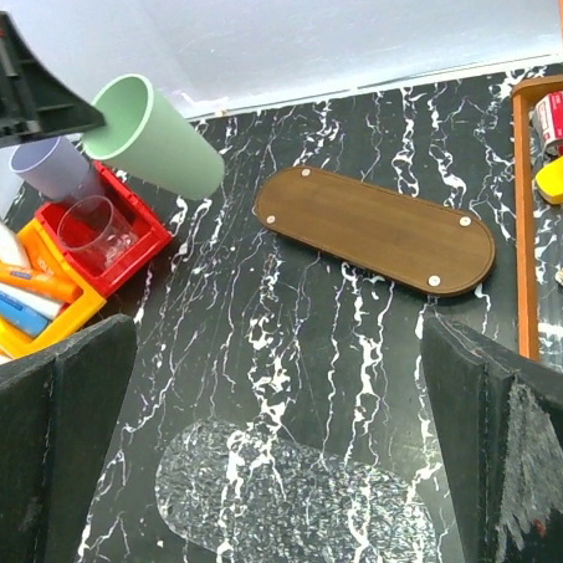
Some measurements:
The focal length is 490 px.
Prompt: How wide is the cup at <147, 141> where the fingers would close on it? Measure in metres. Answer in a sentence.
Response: From the image, the width of the cup at <147, 141> is estimated at 0.074 m.

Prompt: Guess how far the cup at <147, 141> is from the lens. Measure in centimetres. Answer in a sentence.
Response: Seen from the camera, the cup at <147, 141> lies at a depth of 42.9 cm.

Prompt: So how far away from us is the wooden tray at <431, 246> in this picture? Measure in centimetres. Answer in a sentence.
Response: From the viewpoint of this photo, the wooden tray at <431, 246> is 51.2 cm away.

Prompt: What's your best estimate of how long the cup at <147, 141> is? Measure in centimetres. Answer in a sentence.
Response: At its longest, the cup at <147, 141> measures roughly 13.7 cm.

